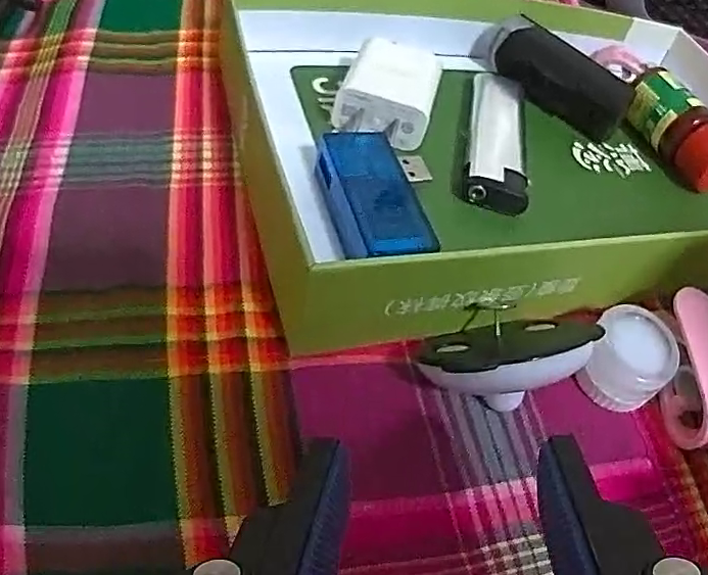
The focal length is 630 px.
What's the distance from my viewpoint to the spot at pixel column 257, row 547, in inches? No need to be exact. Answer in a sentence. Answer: From where the picture was taken, the spot at pixel column 257, row 547 is about 3 inches away.
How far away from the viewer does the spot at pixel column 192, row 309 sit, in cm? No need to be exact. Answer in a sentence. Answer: The spot at pixel column 192, row 309 appears at a camera distance of 16 centimetres.
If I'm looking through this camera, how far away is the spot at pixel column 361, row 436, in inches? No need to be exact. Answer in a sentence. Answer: From where the picture was taken, the spot at pixel column 361, row 436 is about 6 inches away.
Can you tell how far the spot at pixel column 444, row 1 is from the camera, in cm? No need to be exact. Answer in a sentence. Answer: The spot at pixel column 444, row 1 sits 24 centimetres from the camera.
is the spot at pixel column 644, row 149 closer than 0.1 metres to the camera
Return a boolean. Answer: False
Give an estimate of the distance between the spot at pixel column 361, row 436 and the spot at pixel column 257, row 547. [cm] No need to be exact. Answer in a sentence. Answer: The distance of the spot at pixel column 361, row 436 from the spot at pixel column 257, row 547 is about 7 centimetres.
